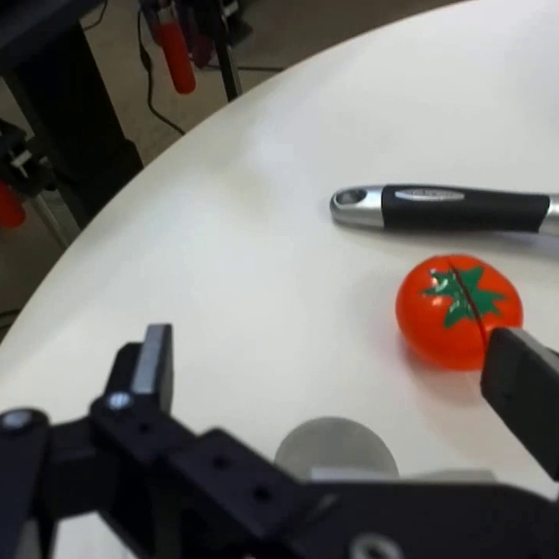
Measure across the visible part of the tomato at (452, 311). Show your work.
Real span ~ 5.7 cm
Edges: (412, 355), (494, 267)
Span in the image = sqrt((494 - 412)**2 + (355 - 267)**2) = 120 px
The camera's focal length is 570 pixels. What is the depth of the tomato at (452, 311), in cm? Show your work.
Distance = focal length * real span / span in the image = 570 * 5.7 / 120 = 27.1 cm
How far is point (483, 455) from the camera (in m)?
0.27
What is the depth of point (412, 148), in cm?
38.4
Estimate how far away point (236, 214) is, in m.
0.38
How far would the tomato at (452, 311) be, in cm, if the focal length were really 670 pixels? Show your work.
Distance = focal length * real span / span in the image = 670 * 5.7 / 120 = 31.8 cm
